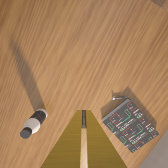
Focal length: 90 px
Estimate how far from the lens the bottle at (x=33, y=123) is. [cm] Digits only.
30.5
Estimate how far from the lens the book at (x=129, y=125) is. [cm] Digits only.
38.9
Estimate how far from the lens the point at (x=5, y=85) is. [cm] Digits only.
36.6
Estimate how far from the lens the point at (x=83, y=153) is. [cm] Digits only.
43.9
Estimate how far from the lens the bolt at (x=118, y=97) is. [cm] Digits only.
37.7
